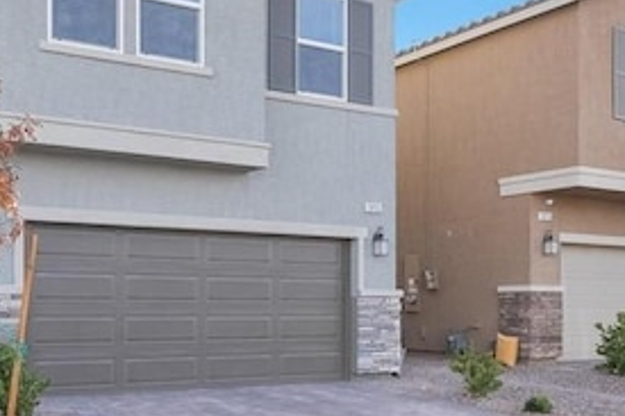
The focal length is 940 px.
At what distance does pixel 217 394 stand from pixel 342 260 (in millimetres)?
3287

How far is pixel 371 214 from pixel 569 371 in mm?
4520

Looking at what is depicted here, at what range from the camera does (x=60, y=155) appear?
11.6 m

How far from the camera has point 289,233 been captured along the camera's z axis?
13.8 meters

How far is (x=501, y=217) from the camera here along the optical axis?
1822 centimetres

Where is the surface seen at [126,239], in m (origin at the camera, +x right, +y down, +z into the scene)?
(-2.49, 0.42, 12.31)

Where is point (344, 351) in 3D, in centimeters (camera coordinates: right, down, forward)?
(46, 219, 1440)

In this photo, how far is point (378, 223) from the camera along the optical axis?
14.7 meters

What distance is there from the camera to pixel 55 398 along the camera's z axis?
36.7 ft

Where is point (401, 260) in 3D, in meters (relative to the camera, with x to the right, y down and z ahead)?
(1.87, 1.13, 20.51)

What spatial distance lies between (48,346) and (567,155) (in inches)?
390

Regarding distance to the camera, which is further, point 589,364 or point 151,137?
point 589,364

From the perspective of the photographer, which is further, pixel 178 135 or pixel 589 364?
pixel 589 364

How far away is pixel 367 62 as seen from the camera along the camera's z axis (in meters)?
14.8

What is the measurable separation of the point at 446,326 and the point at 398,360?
4.48 meters

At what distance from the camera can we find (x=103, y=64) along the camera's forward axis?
11617 millimetres

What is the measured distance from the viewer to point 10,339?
10823mm

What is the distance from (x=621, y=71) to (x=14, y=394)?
13542 millimetres

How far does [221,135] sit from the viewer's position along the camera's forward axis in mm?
12592

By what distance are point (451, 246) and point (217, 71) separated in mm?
8225
